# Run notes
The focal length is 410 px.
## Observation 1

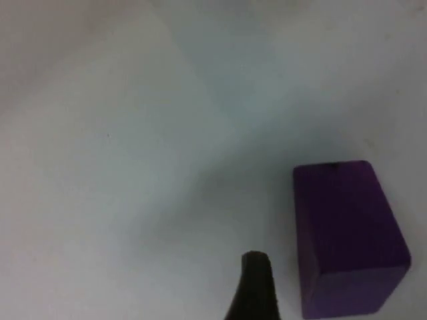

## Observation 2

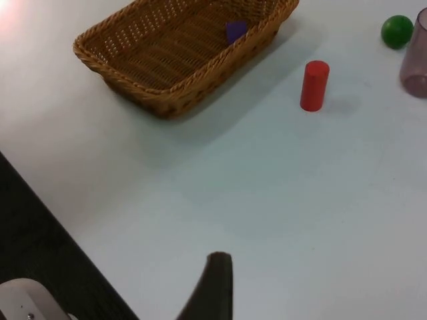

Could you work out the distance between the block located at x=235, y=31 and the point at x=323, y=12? Measured in 3D, the distance from the block located at x=235, y=31 to the point at x=323, y=12 is 17.4cm.
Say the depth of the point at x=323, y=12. From the look of it, the point at x=323, y=12 is 66.8cm from the camera.
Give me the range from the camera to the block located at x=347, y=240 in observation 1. The block located at x=347, y=240 in observation 1 lies at roughly 12.6cm from the camera.
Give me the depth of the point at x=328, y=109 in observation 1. The point at x=328, y=109 in observation 1 sits 15.1cm from the camera.
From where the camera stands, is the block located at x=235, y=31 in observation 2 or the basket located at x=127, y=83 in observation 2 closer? Between the block located at x=235, y=31 in observation 2 and the basket located at x=127, y=83 in observation 2, the one more in the foreground is the basket.
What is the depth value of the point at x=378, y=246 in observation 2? In camera coordinates, the point at x=378, y=246 in observation 2 has a depth of 41.2cm.
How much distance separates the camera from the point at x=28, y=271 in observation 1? The point at x=28, y=271 in observation 1 is at a depth of 14.8cm.
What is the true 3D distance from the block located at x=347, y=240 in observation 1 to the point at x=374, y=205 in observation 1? Between the block located at x=347, y=240 in observation 1 and the point at x=374, y=205 in observation 1, the distance is 1.8cm.
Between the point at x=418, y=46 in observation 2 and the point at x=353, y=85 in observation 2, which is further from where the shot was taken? Between the point at x=353, y=85 in observation 2 and the point at x=418, y=46 in observation 2, the one lying at greater depth is the point at x=353, y=85 in observation 2.
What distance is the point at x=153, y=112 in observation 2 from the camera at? Along the camera's viewing axis, the point at x=153, y=112 in observation 2 is 54.5cm out.
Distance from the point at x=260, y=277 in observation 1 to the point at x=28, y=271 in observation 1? As the crow flies, the point at x=28, y=271 in observation 1 to the point at x=260, y=277 in observation 1 is 9.3cm.
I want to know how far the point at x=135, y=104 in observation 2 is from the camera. From the lens, the point at x=135, y=104 in observation 2 is about 56.5cm away.
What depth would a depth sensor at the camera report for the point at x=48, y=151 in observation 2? The point at x=48, y=151 in observation 2 is at a depth of 52.3cm.
